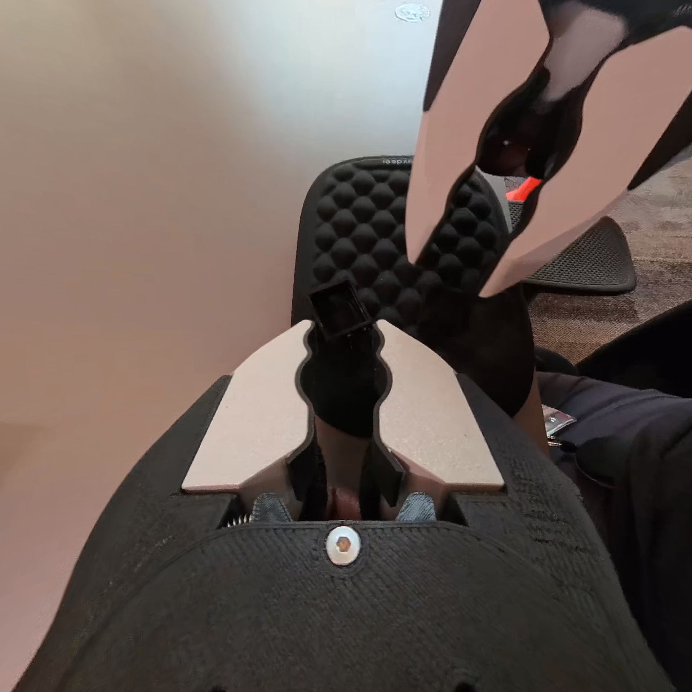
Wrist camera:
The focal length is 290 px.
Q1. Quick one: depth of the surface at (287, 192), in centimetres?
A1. 20.9 centimetres

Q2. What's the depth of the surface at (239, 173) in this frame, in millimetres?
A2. 217 millimetres

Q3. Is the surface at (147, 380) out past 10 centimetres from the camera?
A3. yes

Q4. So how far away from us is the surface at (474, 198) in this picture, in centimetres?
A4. 17.5 centimetres

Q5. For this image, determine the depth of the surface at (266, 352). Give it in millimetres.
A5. 105 millimetres

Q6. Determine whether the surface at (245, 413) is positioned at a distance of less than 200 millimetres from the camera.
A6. yes

